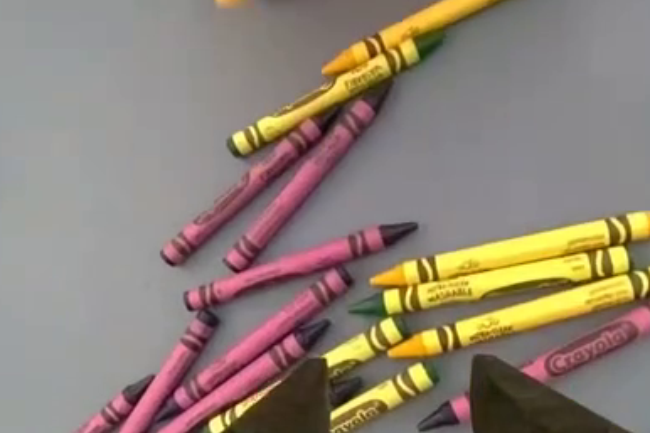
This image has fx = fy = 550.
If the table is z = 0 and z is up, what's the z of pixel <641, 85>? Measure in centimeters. 0.0 cm
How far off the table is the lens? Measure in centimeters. 18.6 cm
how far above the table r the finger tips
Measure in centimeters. 7.7 cm
